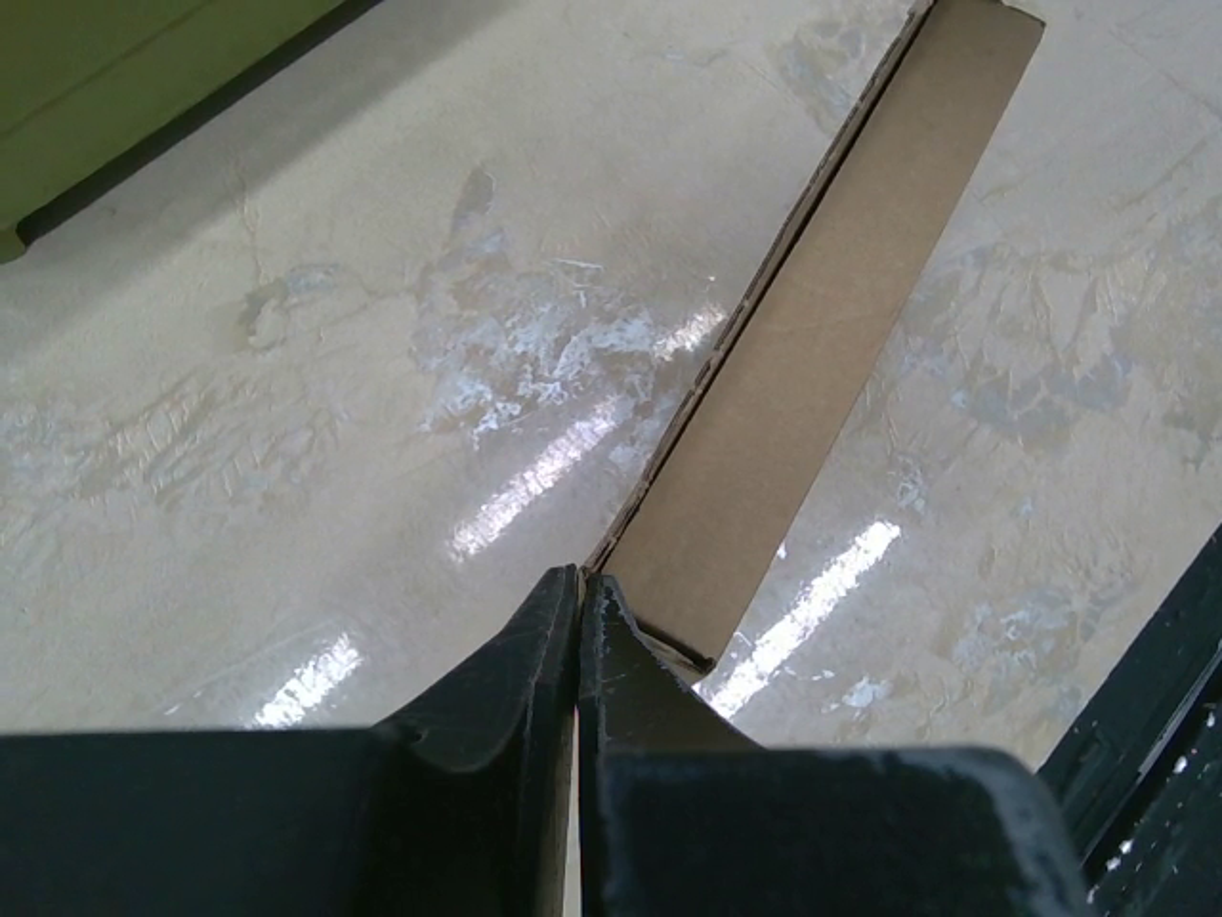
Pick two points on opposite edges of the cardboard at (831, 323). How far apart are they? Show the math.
Physical size ≈ 3.3 cm
Edges: (754, 279), (878, 351)
Apparent size = sqrt((878 - 754)^2 + (351 - 279)^2) = 143 px
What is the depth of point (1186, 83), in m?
0.376
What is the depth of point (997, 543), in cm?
31.1
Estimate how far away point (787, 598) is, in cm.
29.5
